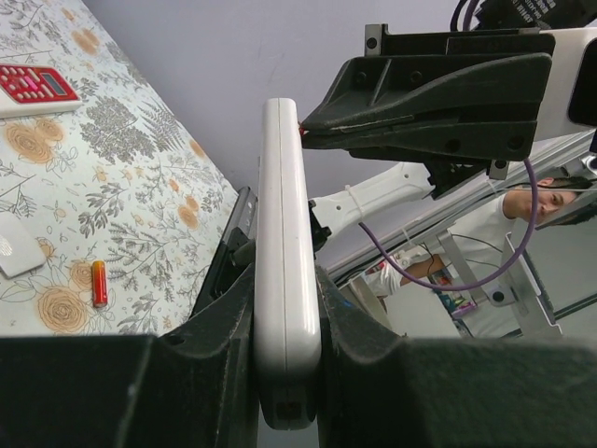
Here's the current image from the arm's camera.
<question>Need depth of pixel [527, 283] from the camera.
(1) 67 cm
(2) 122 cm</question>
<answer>1</answer>
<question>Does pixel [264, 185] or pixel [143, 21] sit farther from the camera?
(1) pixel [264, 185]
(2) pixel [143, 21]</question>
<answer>2</answer>
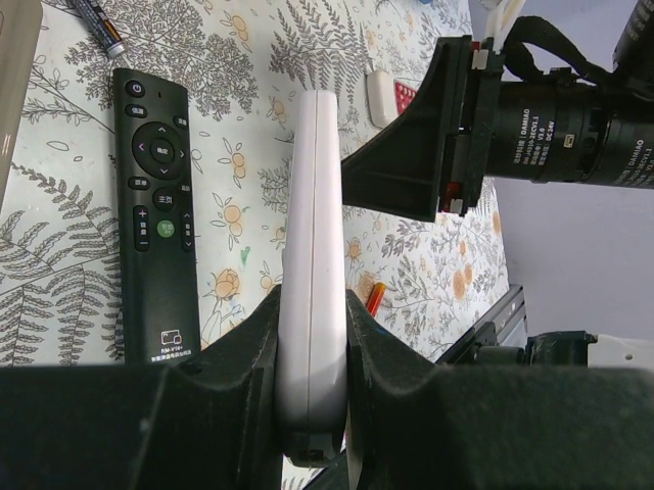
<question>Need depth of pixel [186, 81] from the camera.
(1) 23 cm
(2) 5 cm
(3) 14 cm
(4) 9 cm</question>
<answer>1</answer>
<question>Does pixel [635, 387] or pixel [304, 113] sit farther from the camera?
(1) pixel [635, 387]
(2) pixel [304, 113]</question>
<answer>2</answer>
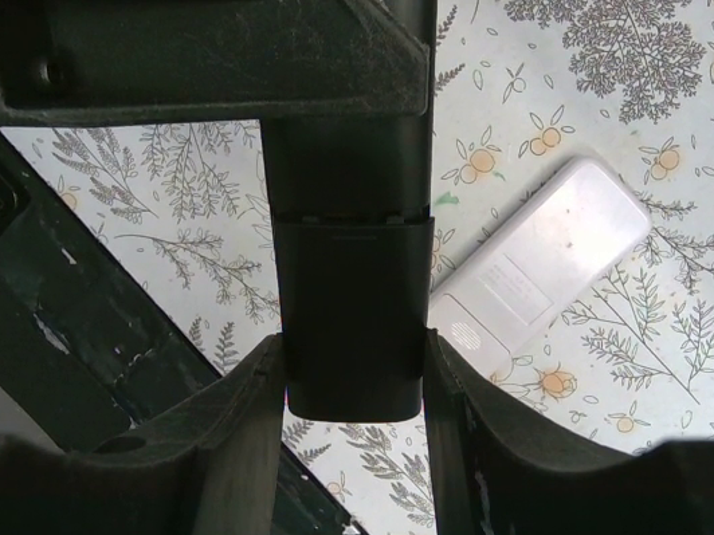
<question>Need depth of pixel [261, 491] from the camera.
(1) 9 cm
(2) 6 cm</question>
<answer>1</answer>
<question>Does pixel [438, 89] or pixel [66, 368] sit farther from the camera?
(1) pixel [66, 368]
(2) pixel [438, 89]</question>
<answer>1</answer>
